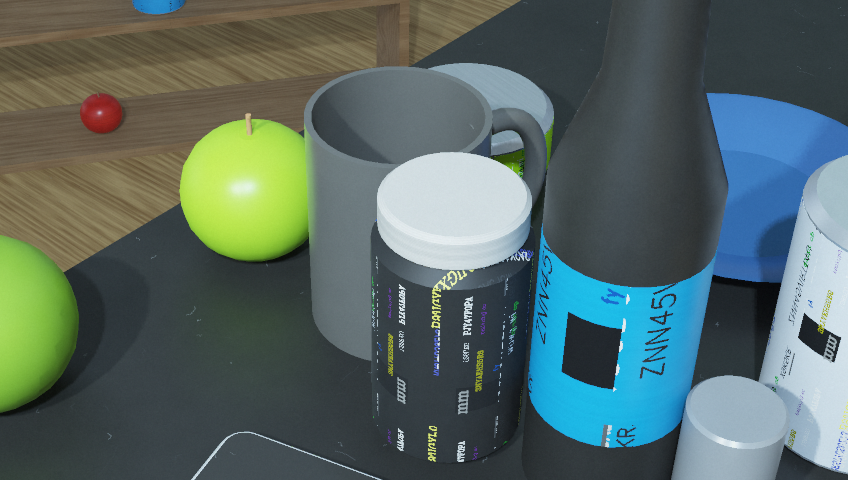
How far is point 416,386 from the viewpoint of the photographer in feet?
1.647

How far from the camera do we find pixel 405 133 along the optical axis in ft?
1.939

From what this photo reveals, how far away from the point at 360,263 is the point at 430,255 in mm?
86

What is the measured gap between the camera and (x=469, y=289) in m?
0.470

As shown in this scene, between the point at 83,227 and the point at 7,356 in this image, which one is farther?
the point at 83,227

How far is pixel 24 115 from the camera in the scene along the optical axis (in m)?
2.374

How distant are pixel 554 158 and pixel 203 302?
22.0cm

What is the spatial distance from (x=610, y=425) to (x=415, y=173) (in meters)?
0.114

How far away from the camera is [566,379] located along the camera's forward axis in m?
0.474

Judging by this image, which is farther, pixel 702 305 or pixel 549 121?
pixel 549 121

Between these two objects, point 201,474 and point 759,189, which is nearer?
point 201,474

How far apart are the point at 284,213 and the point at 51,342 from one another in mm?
121

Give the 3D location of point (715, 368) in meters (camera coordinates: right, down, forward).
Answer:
(0.125, 0.055, 0.577)

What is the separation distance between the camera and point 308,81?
248.2 centimetres

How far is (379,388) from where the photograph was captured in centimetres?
52.1

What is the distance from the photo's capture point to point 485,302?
476 millimetres

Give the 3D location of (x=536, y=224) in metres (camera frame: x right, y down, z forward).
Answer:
(0.055, -0.008, 0.656)
